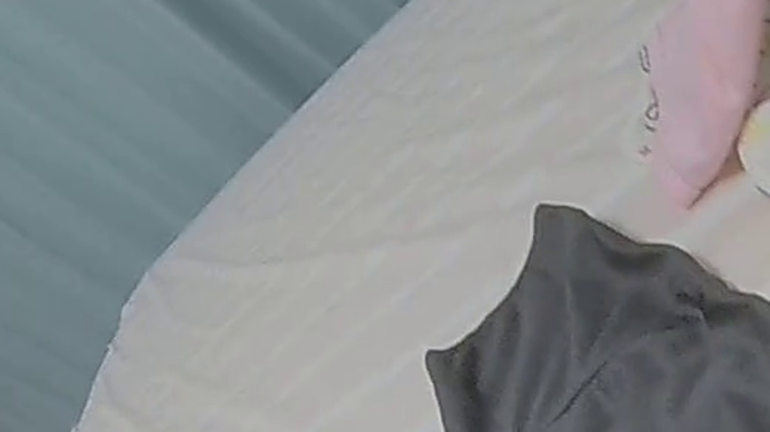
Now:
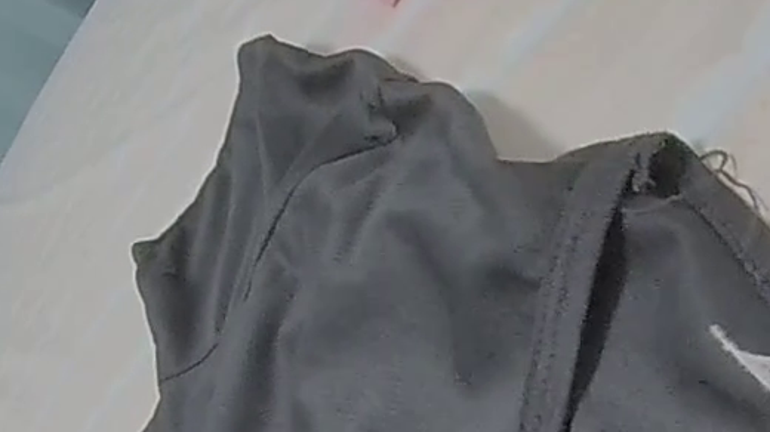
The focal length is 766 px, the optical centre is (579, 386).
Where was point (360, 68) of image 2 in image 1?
[673, 261]
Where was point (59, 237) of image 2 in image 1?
[289, 312]
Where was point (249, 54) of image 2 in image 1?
[552, 216]
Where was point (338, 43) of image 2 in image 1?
[643, 230]
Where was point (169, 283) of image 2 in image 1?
[463, 390]
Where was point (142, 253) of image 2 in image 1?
[435, 359]
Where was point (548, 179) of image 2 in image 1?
out of view
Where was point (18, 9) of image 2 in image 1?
[228, 84]
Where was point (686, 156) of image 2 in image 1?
out of view
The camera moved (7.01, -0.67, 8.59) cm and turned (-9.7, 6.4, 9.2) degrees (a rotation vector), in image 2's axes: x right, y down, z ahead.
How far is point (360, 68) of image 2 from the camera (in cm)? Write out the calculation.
In image 1: (673, 261)
Lens distortion: too large to triangulate
Estimated depth ≈ 26.0 cm
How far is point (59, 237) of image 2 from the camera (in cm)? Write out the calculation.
In image 1: (289, 312)
Lens distortion: too large to triangulate
Estimated depth ≈ 56.8 cm
